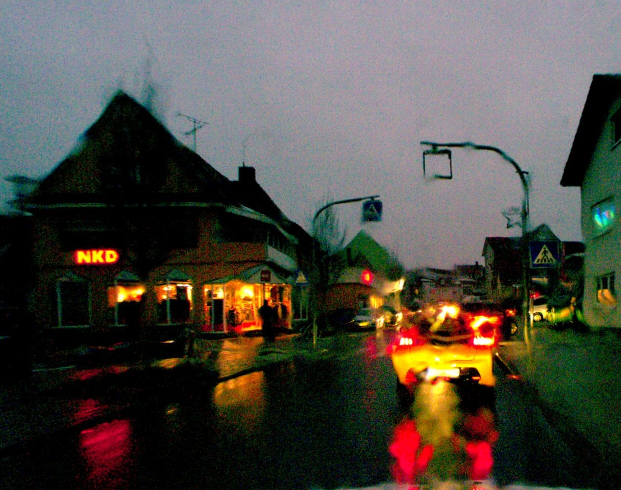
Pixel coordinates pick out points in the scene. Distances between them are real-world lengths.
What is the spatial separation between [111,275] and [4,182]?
52.8ft

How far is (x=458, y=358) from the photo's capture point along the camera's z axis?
23.8ft

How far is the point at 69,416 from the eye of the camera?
838 cm

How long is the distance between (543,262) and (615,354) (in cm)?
306

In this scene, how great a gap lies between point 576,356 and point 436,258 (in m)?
6.27

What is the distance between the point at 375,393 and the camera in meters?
8.04

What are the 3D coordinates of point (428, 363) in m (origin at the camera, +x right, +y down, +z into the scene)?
(1.88, 1.84, 7.32)

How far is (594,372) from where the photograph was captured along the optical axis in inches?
337

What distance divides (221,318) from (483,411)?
20.8 meters

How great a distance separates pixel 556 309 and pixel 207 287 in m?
18.5

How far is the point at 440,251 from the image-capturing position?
773cm

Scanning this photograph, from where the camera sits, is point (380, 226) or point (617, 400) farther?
point (380, 226)

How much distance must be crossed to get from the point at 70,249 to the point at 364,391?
24594 mm

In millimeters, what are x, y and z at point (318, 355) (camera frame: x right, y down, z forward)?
(475, 4489, 20187)

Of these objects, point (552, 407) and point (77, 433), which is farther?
point (77, 433)

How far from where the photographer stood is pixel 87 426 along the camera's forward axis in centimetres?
774

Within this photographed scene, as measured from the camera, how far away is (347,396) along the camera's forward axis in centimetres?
810

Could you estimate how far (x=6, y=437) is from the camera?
7394 mm

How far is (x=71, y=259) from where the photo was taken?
95.7 ft

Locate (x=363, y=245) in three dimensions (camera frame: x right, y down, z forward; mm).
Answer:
(9020, 115, 77637)

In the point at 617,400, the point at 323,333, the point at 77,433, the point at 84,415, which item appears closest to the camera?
the point at 617,400

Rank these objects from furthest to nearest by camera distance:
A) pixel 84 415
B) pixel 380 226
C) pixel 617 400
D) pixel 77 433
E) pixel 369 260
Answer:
pixel 369 260 → pixel 380 226 → pixel 84 415 → pixel 77 433 → pixel 617 400
